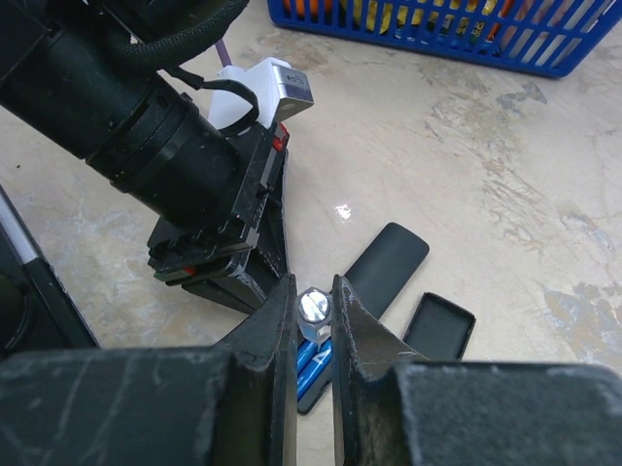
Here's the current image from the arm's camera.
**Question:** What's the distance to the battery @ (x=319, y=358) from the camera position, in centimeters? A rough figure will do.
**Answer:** 24

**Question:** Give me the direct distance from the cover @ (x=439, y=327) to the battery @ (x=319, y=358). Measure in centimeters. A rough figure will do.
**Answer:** 9

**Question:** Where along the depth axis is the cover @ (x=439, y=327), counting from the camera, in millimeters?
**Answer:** 263

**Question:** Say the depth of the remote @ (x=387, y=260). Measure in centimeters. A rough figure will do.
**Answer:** 28

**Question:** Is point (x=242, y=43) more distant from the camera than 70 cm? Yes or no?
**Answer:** no

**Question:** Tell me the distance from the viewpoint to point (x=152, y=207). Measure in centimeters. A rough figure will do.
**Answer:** 20

